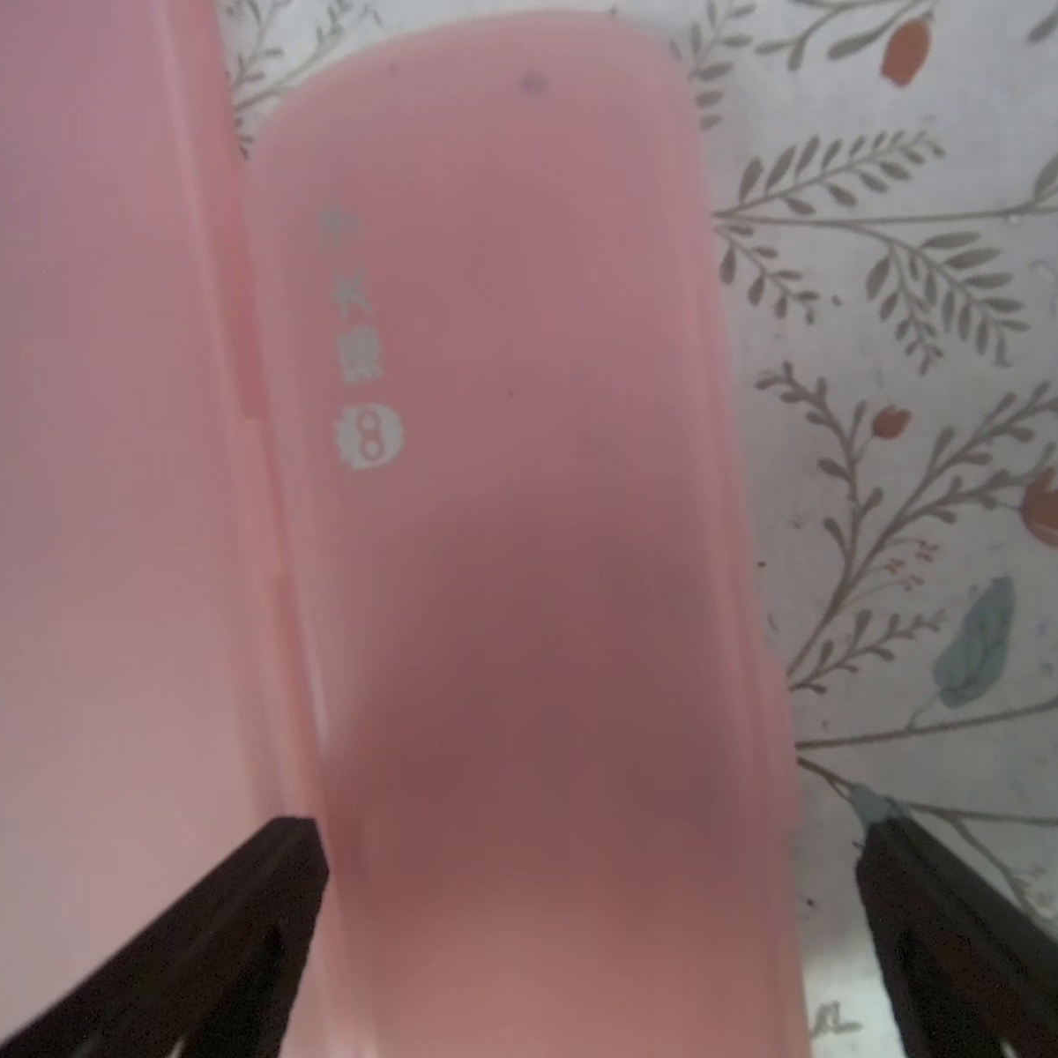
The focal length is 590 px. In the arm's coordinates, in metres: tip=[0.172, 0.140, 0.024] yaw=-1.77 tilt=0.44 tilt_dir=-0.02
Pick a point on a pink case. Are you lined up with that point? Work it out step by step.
Pink case: pixel (459, 659)
Where the gripper would land: (600, 803)
Offset right in the image: about -0.028 m
Offset up in the image: about 0.025 m
Image right, in the arm's axes = (cos(yaw), sin(yaw)) = (cos(-1.77), sin(-1.77)) = (-0.198, -0.980)
Image up, in the arm's axes = (-sin(yaw), cos(yaw)) = (0.980, -0.198)
Move = offset right * image right + offset up * image up = -0.028 * (-0.198, -0.980) + 0.025 * (0.980, -0.198) = (0.030, 0.022) m
Goal = tip + move = (0.172, 0.140) + (0.030, 0.022) = (0.202, 0.162) m
Length of the move = sqrt(0.030^2 + 0.022^2) = 0.037 m
Lined up (within 0.02 m)? 0.037 >= 0.02, so no
